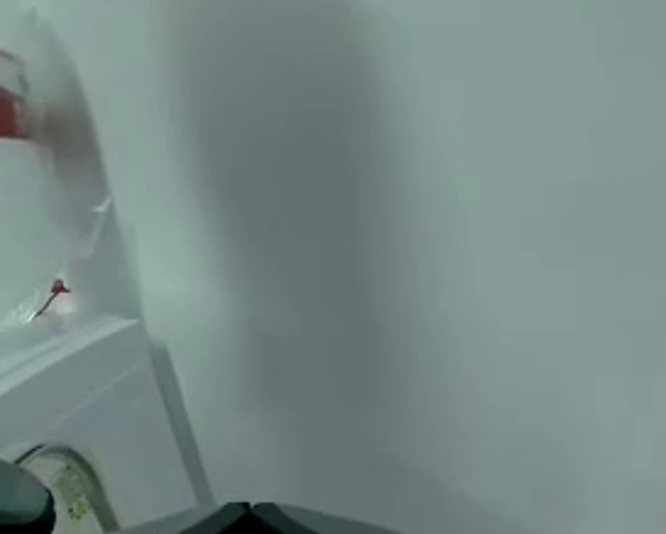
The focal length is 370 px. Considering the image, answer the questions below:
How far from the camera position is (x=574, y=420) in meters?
0.347

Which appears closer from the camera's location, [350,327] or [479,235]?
[479,235]

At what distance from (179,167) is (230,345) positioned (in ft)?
0.668

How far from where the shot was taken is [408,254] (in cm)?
34.6

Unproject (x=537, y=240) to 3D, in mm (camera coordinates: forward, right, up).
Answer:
(323, 183, 28)

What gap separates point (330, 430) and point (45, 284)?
360 mm

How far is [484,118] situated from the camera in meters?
0.310

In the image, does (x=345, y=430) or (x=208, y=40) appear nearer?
(x=208, y=40)

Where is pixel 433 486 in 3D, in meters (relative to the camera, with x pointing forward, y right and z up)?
(0.394, 0.129, -0.257)

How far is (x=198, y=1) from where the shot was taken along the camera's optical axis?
1.052 ft

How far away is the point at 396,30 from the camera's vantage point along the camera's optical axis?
305 millimetres

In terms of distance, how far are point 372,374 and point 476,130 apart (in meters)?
0.251

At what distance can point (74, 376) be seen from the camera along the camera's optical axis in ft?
0.916

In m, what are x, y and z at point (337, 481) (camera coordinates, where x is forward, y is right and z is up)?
(0.417, 0.014, -0.268)

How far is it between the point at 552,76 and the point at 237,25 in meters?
0.280

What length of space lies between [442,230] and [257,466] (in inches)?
14.56

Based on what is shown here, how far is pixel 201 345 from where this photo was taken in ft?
1.330

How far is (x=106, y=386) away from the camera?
1.032 feet

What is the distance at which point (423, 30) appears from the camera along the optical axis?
0.991 ft

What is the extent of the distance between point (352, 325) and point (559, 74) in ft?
0.970
